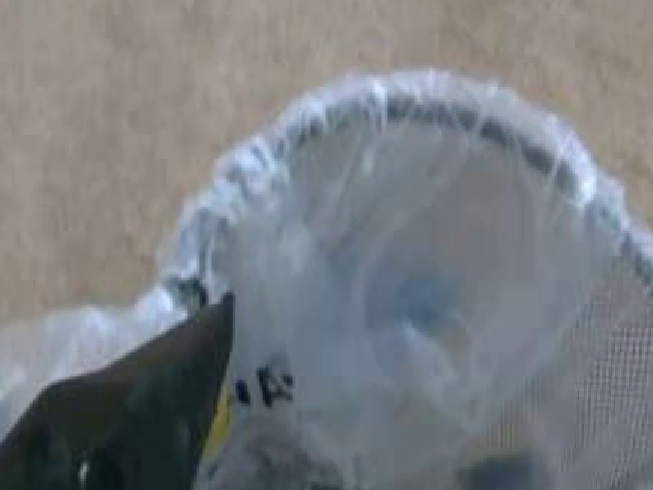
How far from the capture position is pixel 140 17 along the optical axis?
0.592 m

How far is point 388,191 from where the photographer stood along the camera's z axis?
0.307m

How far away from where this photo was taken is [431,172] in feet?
1.008

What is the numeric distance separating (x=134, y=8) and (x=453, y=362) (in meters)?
0.352

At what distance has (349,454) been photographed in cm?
41.8

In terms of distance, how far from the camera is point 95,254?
49.8 centimetres

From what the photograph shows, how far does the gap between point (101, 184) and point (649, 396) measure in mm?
372

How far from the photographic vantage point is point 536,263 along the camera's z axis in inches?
12.66

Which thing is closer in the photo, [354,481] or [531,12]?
[354,481]

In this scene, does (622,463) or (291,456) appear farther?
(291,456)

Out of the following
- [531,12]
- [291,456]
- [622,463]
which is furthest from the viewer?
[531,12]

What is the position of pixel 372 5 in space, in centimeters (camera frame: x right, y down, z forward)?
(4.5, -16.2, 68.1)

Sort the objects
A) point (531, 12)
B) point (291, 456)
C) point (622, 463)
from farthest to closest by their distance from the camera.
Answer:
point (531, 12) > point (291, 456) > point (622, 463)

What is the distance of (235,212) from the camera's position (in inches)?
9.78

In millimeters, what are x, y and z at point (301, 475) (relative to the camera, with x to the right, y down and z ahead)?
(-14, 101, 427)

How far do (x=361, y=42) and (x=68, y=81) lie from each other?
23.8cm

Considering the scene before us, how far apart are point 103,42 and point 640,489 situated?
443 mm

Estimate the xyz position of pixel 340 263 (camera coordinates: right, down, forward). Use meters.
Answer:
(0.007, 0.006, 0.322)

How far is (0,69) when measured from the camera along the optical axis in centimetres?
53.6

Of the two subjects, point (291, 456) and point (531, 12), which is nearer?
point (291, 456)

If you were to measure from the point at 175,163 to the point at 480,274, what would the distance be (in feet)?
0.911

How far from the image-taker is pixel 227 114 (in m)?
0.578

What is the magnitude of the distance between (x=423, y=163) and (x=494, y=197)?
0.116 ft
